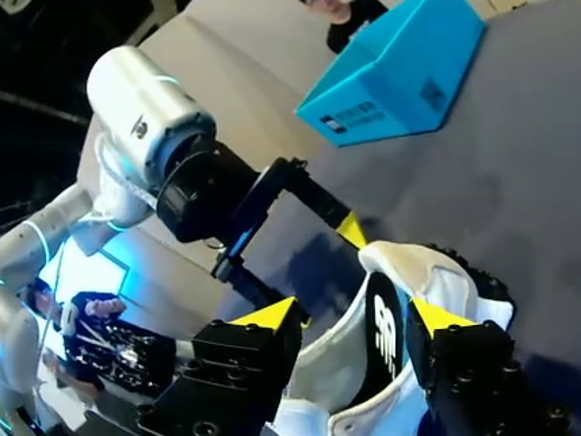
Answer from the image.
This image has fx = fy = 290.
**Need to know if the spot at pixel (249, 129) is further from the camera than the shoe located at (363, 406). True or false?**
True.

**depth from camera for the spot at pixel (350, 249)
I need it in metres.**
0.414 m.

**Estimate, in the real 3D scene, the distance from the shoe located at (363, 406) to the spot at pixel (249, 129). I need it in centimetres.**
167.7 cm.

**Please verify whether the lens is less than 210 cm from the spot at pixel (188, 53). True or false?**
True.

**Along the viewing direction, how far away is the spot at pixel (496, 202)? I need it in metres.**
0.224 m.

